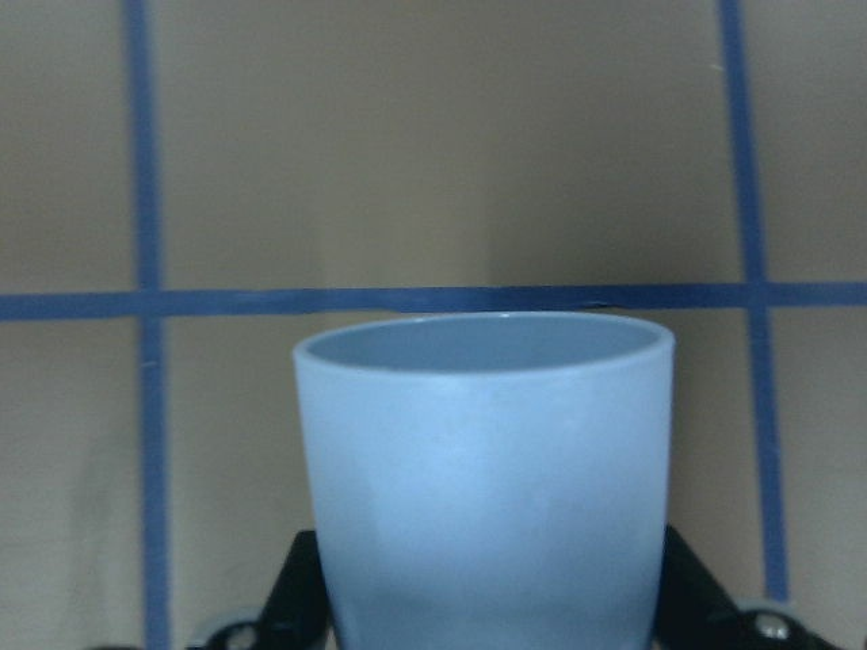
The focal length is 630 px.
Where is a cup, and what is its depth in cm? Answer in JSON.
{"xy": [484, 474], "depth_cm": 11.2}
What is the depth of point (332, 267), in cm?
24.4
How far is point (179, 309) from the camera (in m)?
0.239
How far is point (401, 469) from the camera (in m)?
0.115
